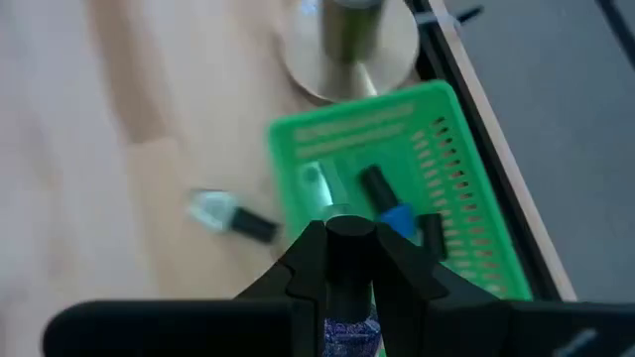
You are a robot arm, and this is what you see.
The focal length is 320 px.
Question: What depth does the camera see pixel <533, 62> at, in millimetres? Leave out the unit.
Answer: 1331

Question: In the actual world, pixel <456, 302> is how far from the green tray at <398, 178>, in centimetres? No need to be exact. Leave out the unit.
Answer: 18

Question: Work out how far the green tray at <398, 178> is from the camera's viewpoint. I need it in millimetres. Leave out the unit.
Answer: 236

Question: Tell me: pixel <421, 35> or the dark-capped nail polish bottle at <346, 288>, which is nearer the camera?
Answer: dark-capped nail polish bottle at <346, 288>

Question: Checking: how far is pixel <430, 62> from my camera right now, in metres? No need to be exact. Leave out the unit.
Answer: 0.24

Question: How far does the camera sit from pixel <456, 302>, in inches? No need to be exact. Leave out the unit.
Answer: 2

